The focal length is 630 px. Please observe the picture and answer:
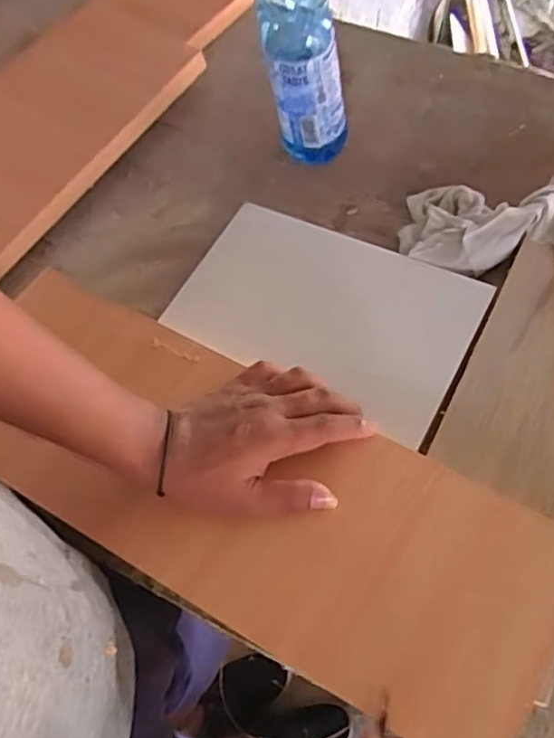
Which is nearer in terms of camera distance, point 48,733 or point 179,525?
point 48,733

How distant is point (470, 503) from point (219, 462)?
16.8 centimetres

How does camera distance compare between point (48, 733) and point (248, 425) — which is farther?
point (248, 425)

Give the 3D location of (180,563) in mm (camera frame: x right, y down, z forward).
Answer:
(-62, 128, 414)

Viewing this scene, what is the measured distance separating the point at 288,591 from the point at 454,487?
13.1 cm

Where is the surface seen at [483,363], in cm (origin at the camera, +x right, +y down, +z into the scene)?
(16.1, -0.4, 48.0)

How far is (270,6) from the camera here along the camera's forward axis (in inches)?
20.68

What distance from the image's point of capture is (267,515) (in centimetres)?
41.4

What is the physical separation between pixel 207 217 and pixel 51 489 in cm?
30.6

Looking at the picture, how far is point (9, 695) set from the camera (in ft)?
0.855

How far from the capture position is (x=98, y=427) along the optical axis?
1.282ft

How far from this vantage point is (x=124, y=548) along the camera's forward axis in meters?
0.427

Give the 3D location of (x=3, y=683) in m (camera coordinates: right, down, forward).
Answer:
(-0.110, 0.128, 0.260)

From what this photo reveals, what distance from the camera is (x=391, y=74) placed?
2.257 feet

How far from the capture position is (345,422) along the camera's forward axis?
42.9cm

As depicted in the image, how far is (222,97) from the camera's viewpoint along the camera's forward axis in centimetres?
72.3

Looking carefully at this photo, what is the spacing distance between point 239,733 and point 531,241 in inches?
36.30

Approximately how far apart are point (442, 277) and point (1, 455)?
1.177 feet

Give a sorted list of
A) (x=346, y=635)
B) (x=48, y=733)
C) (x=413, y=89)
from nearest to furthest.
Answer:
(x=48, y=733), (x=346, y=635), (x=413, y=89)

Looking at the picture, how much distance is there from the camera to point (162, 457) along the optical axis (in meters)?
0.423

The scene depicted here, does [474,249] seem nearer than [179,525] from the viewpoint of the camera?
No

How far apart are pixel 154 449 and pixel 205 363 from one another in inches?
3.93

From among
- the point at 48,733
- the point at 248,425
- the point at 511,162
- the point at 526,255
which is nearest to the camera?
the point at 48,733
